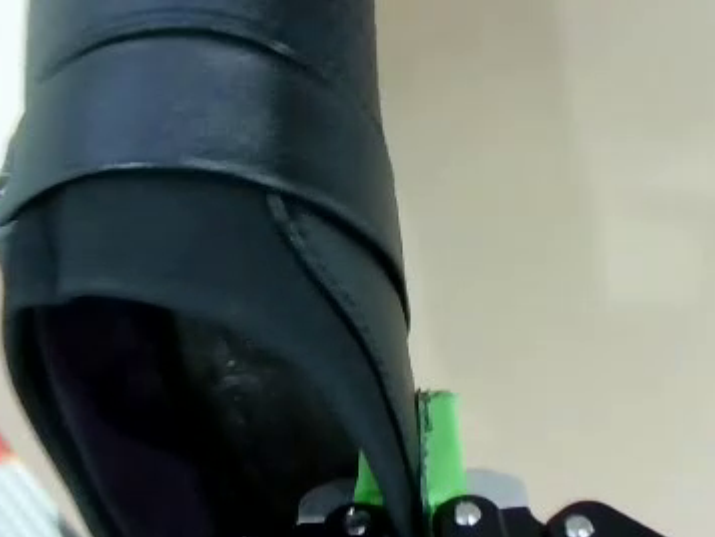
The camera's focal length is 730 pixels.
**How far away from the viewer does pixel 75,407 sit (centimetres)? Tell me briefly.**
The estimated depth of pixel 75,407 from the camera is 11.6 cm.

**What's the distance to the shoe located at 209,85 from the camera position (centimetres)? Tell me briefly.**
The depth of the shoe located at 209,85 is 9.4 cm.

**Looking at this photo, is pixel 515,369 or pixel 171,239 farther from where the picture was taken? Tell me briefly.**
Comparing pixel 515,369 with pixel 171,239, the object at greater depth is pixel 515,369.

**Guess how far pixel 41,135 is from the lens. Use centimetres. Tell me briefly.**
Pixel 41,135 appears at a camera distance of 9.7 cm.

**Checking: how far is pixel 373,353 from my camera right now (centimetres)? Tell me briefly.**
From the viewpoint of this photo, pixel 373,353 is 10.0 cm away.

